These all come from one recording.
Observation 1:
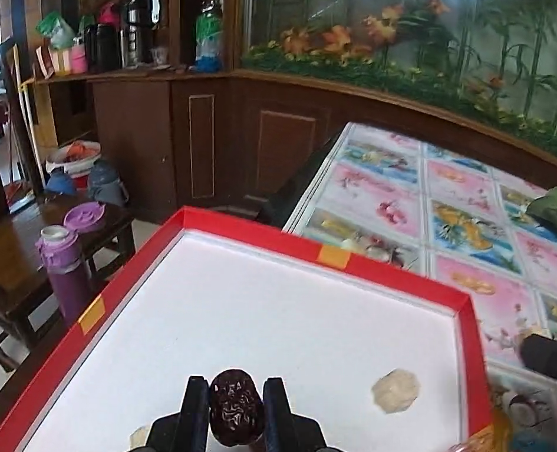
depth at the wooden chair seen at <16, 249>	69 cm
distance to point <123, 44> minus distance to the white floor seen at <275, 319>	115 cm
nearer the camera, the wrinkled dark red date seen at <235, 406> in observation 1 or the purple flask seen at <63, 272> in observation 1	the wrinkled dark red date
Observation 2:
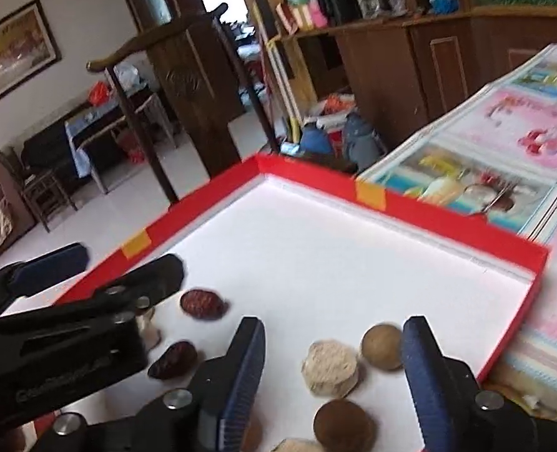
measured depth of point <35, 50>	373 cm
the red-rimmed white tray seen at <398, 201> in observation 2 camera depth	23 cm
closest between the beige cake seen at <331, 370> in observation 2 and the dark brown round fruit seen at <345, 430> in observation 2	the dark brown round fruit
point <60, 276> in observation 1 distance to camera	43 cm
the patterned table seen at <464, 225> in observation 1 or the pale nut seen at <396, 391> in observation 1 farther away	the patterned table
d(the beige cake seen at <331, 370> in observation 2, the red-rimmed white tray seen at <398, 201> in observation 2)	12 cm
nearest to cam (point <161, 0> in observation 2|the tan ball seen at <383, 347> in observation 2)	the tan ball seen at <383, 347> in observation 2
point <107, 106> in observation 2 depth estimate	321 cm
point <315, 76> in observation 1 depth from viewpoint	131 cm
